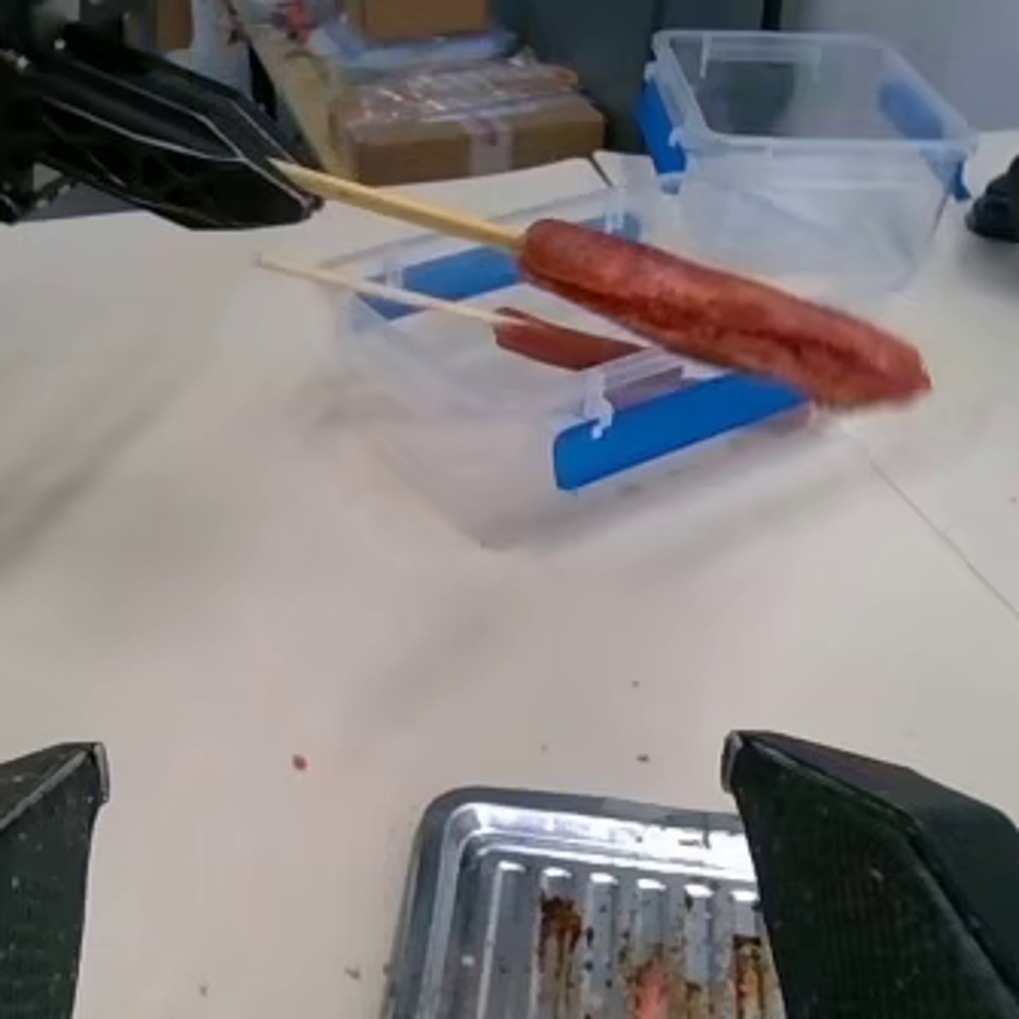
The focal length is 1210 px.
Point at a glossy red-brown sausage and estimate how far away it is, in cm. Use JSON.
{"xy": [704, 314], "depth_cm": 31.4}
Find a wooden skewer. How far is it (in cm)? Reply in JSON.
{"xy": [378, 293], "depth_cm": 44.5}
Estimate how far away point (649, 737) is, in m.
0.36
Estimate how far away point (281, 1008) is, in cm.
30.3
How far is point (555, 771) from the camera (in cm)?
35.2
